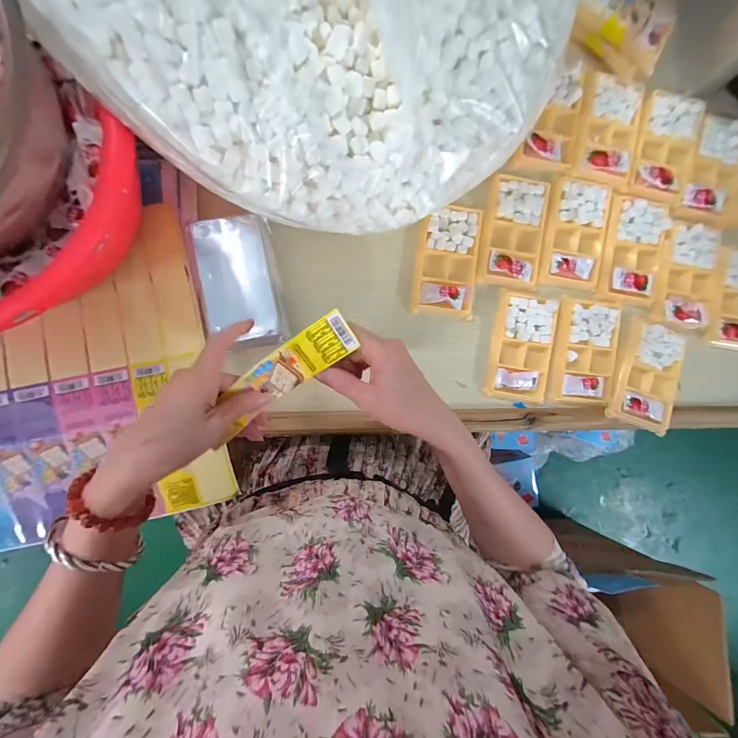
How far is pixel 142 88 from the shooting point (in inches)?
8.86

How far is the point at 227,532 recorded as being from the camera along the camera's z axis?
252mm

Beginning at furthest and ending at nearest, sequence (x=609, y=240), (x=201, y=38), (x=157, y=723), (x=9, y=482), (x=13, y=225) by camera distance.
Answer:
(x=609, y=240), (x=9, y=482), (x=13, y=225), (x=201, y=38), (x=157, y=723)

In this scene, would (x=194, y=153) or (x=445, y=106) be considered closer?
(x=194, y=153)

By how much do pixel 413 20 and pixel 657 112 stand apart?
1.236 ft

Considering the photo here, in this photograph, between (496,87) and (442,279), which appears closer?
(496,87)

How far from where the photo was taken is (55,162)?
28.5cm

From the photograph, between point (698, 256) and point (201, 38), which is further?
point (698, 256)

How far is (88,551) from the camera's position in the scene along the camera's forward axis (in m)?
0.228

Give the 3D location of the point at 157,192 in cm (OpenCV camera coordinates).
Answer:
(-23.8, -19.8, 37.9)

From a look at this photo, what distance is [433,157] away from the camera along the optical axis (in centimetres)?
29.3

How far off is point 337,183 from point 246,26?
11.3 centimetres

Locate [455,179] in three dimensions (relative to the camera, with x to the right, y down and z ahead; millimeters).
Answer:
(82, -179, 319)

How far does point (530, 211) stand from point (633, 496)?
1.158 meters

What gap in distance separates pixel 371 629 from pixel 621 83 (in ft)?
2.095

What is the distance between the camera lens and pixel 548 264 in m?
0.424

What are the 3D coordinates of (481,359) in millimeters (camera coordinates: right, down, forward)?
(143, -12, 428)

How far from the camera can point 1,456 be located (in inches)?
14.46

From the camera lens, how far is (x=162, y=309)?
384 mm

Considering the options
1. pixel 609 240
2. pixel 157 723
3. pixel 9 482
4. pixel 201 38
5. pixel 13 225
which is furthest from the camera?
pixel 609 240

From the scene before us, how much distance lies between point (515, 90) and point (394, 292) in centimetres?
22.0

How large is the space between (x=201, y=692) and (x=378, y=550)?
121mm

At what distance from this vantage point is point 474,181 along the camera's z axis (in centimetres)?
33.4
